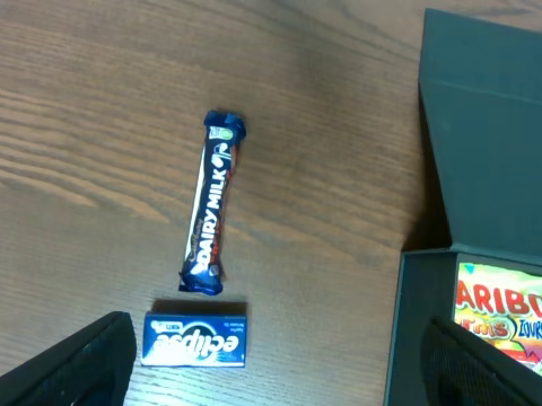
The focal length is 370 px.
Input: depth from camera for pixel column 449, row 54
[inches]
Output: 13.8 in.
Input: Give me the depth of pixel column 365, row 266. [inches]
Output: 12.4 in.
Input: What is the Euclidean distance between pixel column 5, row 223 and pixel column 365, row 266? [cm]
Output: 29.9 cm.
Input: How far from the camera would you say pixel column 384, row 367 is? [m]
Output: 0.305 m.
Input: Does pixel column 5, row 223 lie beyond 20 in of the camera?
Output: Nope.
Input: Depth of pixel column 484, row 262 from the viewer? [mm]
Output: 254 mm.
